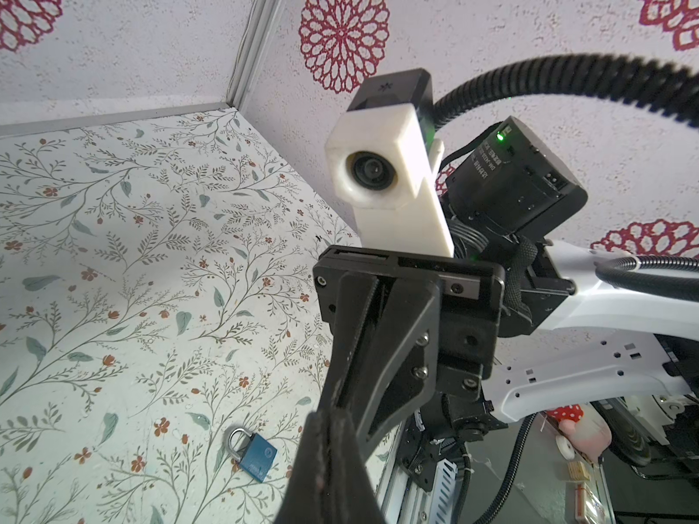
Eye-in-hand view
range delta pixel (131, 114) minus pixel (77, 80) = 9.2 centimeters
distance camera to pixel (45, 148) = 39.7 centimeters
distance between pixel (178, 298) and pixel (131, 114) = 39.5 centimeters
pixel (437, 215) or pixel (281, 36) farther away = pixel (281, 36)
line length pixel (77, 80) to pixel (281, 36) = 41.2 centimeters
